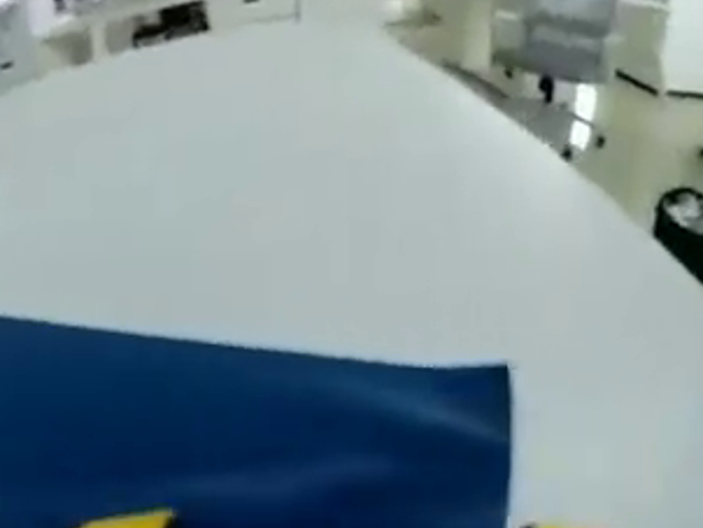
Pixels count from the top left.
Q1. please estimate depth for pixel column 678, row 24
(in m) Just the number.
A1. 2.719

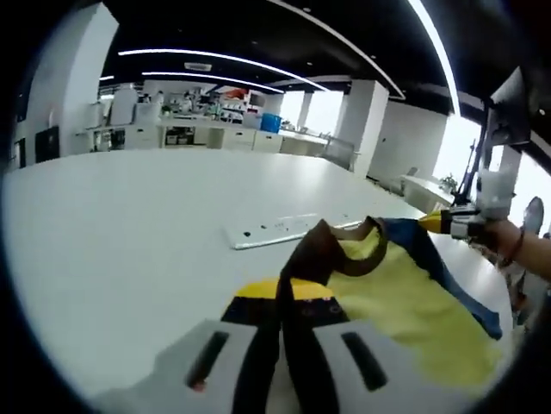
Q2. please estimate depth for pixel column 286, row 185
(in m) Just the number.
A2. 0.481

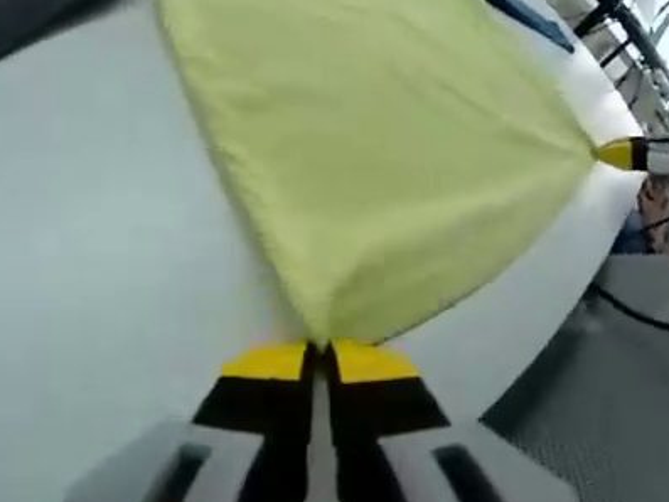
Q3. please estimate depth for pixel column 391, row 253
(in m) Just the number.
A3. 0.149

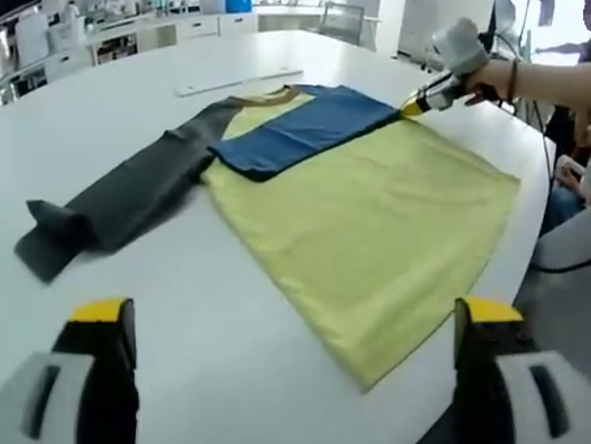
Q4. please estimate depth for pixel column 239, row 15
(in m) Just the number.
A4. 1.913

